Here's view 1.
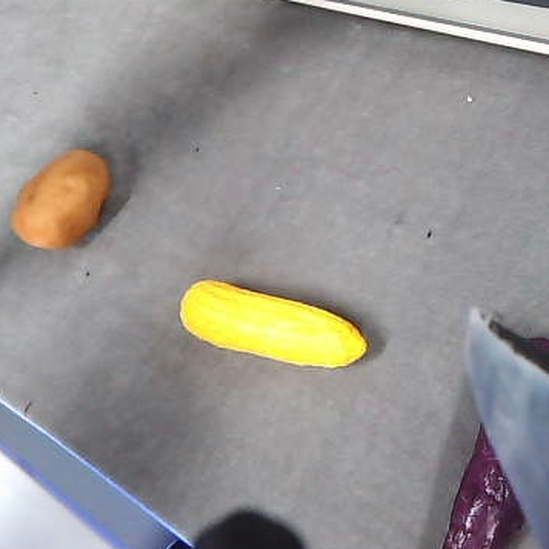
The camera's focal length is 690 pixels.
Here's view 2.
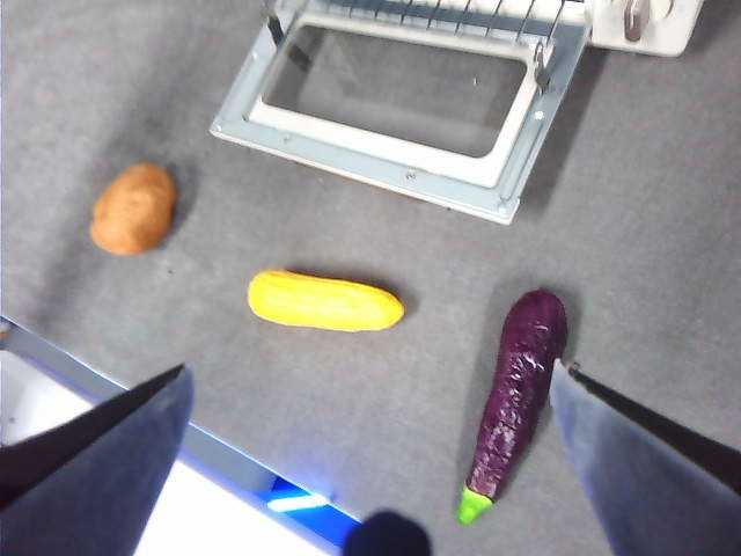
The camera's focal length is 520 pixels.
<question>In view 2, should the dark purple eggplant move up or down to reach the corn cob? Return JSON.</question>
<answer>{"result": "up"}</answer>
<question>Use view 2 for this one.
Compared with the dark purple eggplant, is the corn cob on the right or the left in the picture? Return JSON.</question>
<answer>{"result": "left"}</answer>
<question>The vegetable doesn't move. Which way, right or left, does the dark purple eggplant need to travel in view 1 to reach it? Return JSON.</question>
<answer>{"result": "left"}</answer>
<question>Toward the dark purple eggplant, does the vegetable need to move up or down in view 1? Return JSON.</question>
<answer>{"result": "down"}</answer>
